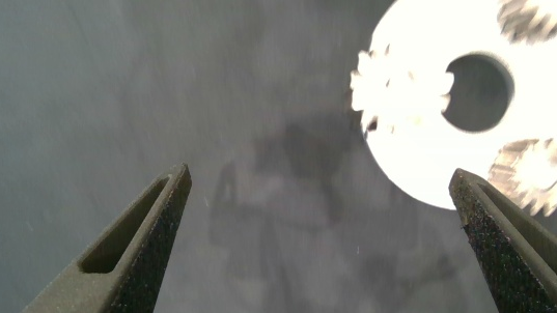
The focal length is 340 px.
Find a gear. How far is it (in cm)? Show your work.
Pixel: (537, 175)
Endpoints: (536, 213), (542, 141)
Size in pixels = sqrt((542 - 536)**2 + (213 - 141)**2) = 72 px
Real size ~ 3.8 cm
Distance from the camera = focal length * real size / size in pixels = 340 * 3.8 / 72 = 17.9 cm
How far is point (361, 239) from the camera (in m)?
0.219
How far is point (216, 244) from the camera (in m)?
0.218
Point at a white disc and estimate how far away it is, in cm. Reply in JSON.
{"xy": [434, 31], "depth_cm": 19.1}
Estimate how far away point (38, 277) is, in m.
0.219
